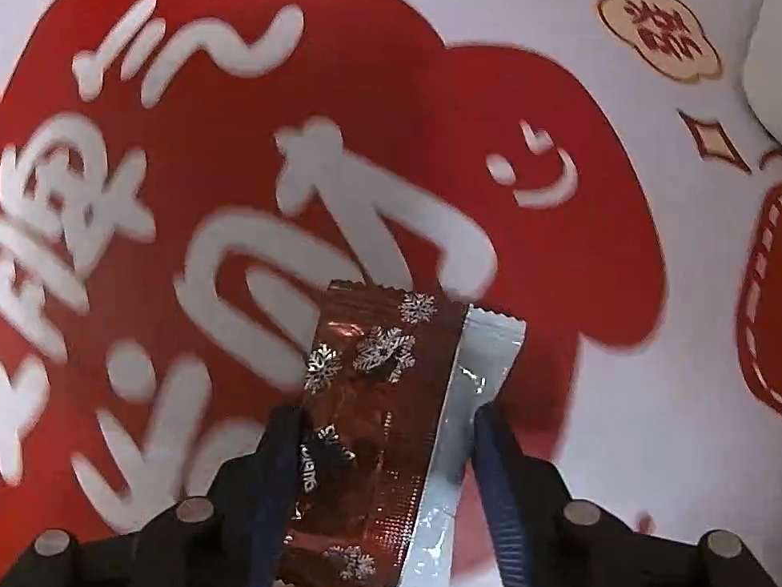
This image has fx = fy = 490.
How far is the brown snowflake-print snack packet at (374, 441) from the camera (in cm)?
12.2
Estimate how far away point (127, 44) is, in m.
0.150
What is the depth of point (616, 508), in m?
0.121
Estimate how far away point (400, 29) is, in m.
0.149
